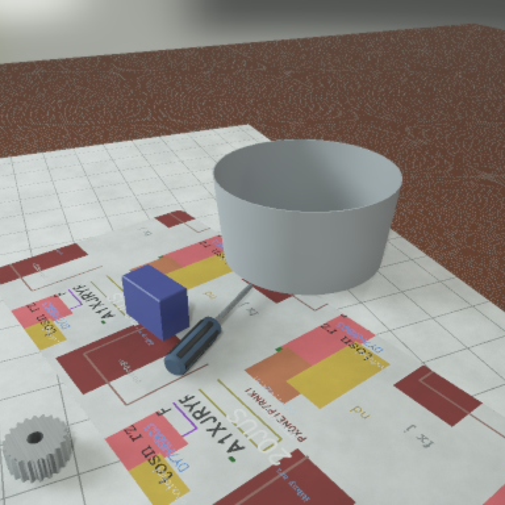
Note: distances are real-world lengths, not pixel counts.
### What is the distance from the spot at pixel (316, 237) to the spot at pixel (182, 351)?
0.191 m.

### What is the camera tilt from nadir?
60°.

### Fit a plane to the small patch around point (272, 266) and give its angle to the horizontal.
84°.

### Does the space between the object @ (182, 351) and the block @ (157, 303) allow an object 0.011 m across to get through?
Yes.

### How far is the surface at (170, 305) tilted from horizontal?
89°.

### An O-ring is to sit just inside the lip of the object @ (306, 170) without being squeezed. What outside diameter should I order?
0.225 m.

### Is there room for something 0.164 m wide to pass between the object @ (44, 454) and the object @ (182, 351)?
No.

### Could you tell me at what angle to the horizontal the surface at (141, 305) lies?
90°.

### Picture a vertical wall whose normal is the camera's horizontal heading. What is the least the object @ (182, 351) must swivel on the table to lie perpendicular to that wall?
28°.

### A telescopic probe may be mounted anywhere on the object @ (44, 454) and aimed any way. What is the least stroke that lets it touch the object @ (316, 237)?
0.281 m.

